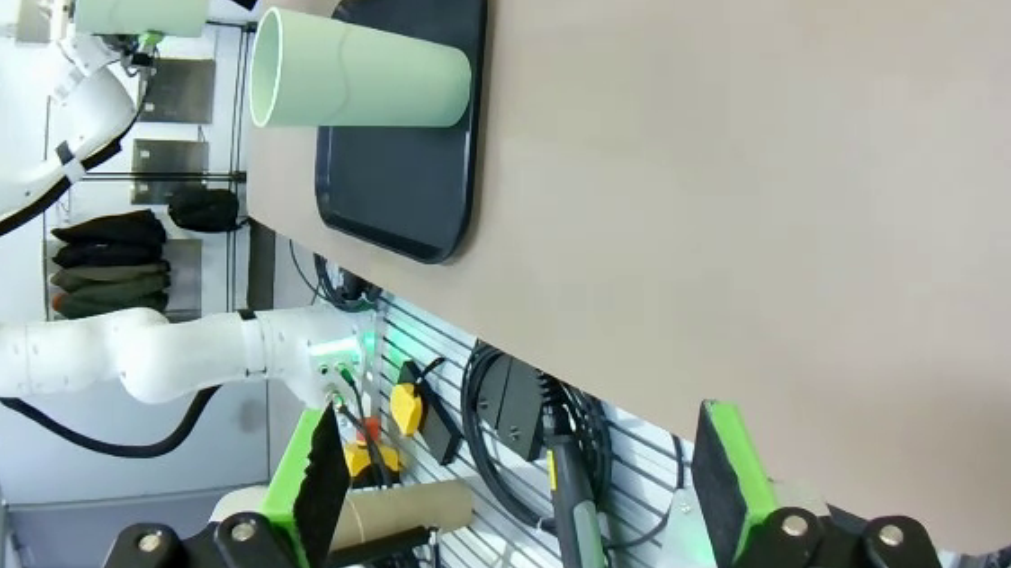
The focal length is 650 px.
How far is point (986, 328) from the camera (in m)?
0.211
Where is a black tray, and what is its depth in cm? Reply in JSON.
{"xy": [394, 187], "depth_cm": 61.4}
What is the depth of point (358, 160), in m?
0.686
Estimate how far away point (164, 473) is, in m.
4.064
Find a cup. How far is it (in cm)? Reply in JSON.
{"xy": [322, 71], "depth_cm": 42.1}
